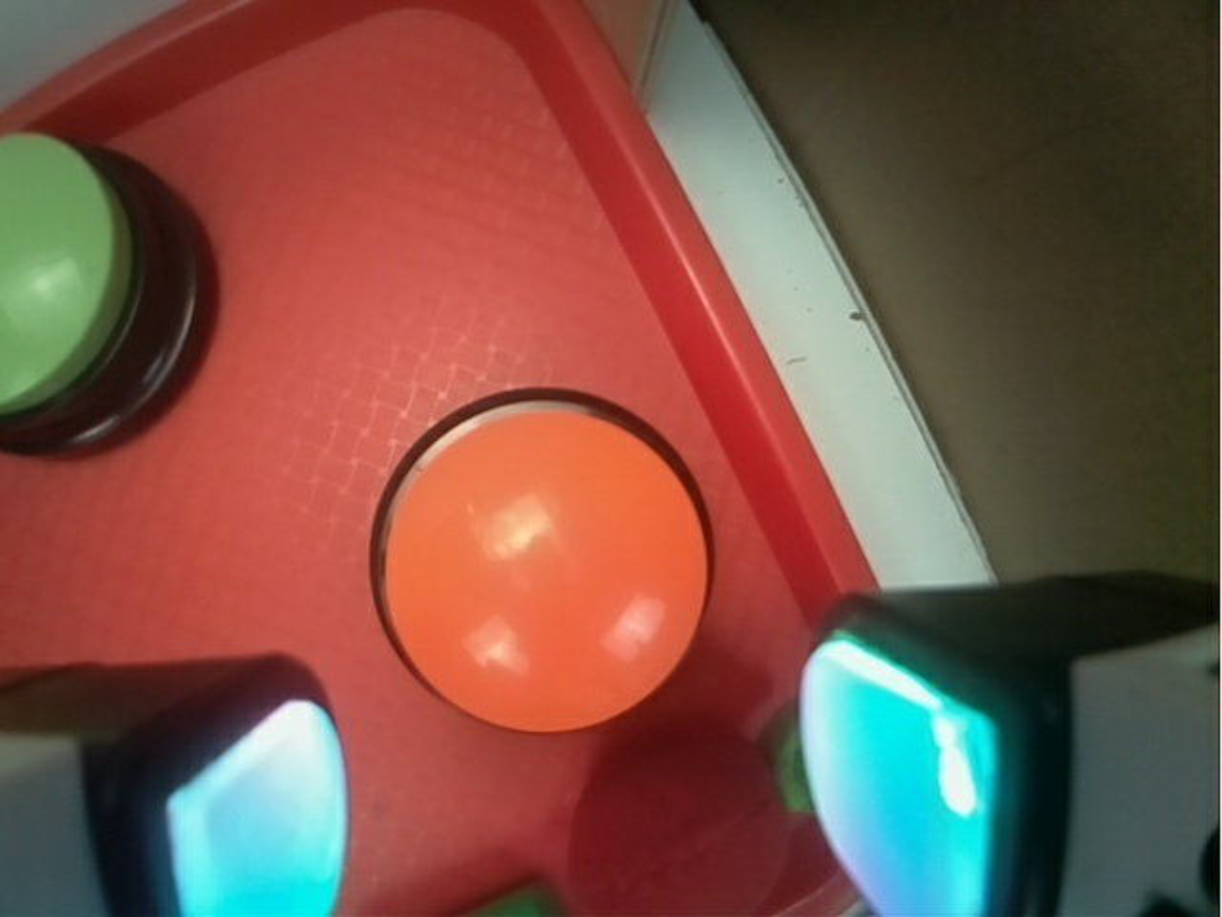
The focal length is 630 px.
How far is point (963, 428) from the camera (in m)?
0.17
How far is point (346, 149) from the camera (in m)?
0.17
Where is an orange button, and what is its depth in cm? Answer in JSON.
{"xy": [543, 570], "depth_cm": 13.4}
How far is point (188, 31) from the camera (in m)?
0.16
